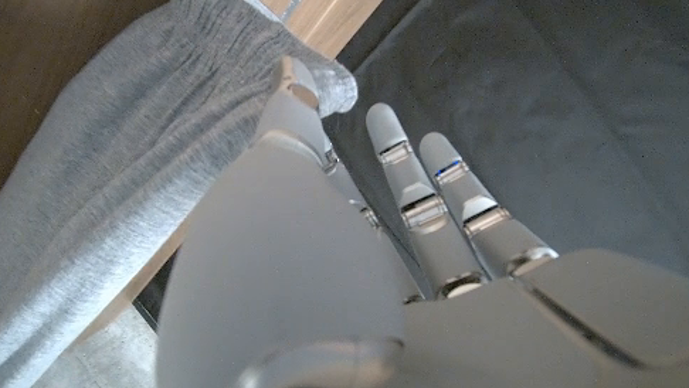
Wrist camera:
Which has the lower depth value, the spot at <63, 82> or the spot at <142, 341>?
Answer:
spot at <63, 82>
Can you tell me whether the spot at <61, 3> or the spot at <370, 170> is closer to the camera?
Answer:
spot at <61, 3>
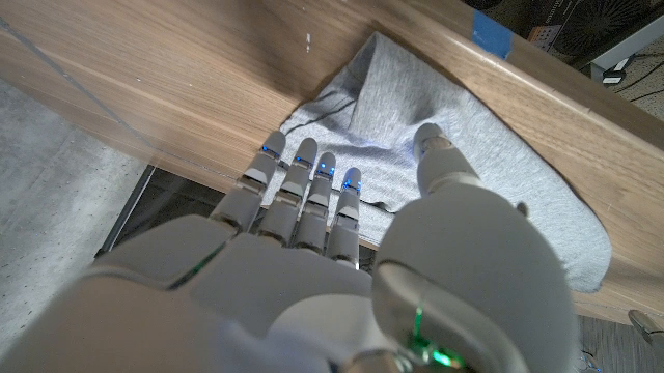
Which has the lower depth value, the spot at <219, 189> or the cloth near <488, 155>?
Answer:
cloth near <488, 155>
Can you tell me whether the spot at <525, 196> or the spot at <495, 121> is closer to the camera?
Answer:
spot at <495, 121>
